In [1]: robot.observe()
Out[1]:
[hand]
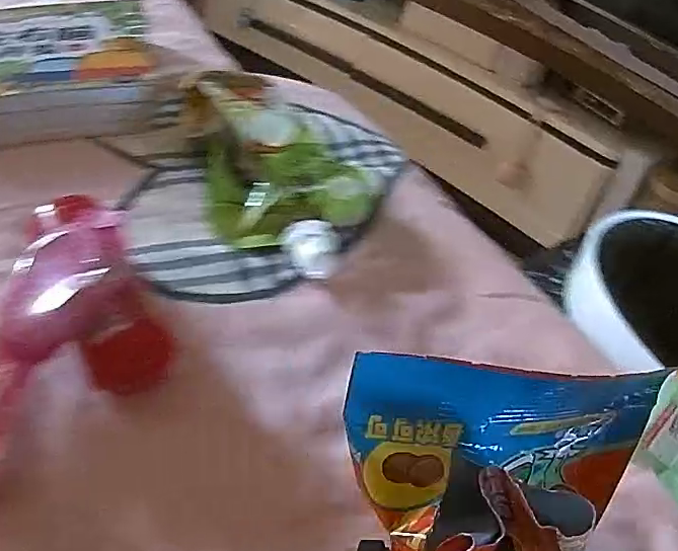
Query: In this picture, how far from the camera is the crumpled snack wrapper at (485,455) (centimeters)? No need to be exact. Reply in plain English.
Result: The distance from the camera to the crumpled snack wrapper at (485,455) is 10 centimetres.
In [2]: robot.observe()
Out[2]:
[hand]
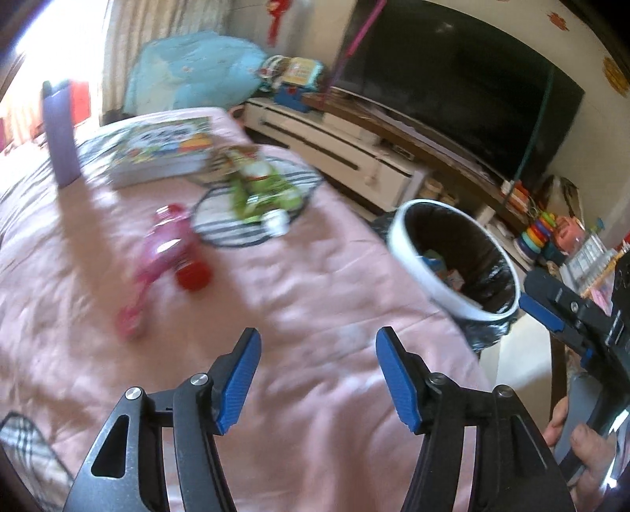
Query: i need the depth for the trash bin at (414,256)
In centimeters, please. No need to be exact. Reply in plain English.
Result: The camera sees the trash bin at (414,256) at a depth of 23 centimetres.
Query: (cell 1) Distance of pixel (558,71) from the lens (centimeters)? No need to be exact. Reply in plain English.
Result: Pixel (558,71) is at a depth of 105 centimetres.
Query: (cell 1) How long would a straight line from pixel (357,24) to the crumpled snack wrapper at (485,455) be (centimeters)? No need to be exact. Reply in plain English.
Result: The distance separating pixel (357,24) and the crumpled snack wrapper at (485,455) is roughly 133 centimetres.
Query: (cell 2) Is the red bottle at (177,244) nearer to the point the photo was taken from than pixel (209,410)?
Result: no
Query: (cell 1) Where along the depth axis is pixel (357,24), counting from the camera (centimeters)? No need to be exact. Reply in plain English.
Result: From the lens, pixel (357,24) is about 130 centimetres away.
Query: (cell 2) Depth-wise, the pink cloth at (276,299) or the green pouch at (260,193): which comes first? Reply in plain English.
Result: Between the pink cloth at (276,299) and the green pouch at (260,193), the one more in the foreground is the pink cloth.
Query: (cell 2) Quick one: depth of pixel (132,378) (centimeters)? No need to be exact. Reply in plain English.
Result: From where the picture was taken, pixel (132,378) is about 12 centimetres away.
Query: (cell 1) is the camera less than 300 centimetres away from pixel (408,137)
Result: yes
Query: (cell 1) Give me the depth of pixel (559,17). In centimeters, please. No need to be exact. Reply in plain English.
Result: From the lens, pixel (559,17) is about 112 centimetres away.
